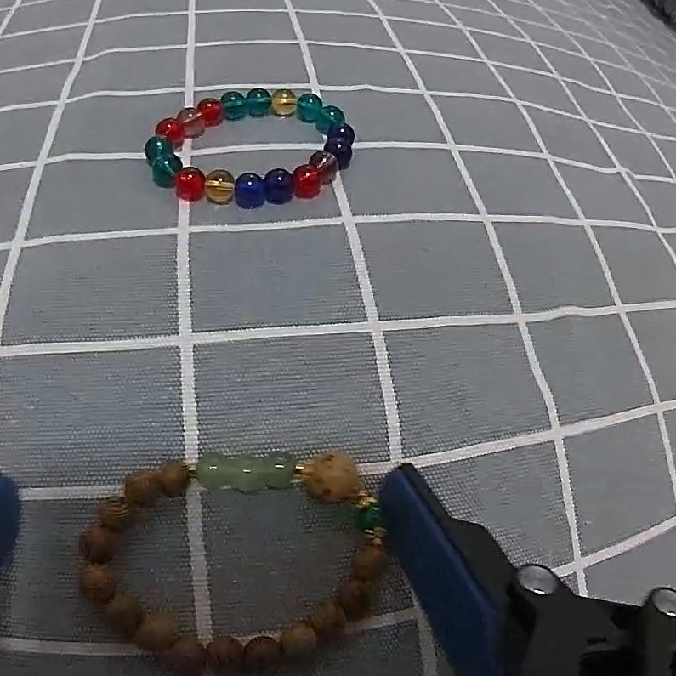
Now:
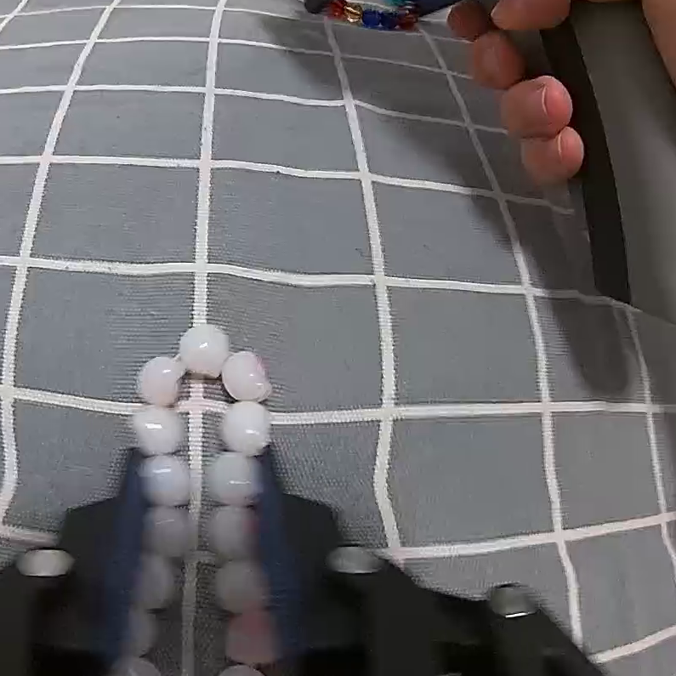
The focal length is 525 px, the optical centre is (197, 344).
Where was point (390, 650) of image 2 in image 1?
on the gripper
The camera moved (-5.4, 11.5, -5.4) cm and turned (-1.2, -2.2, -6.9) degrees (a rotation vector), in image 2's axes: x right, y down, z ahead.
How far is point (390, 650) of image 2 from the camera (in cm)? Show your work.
Same point in image 1: it moves with the camera, so can't triangulate
Depth by eye ≈ 5.7 cm
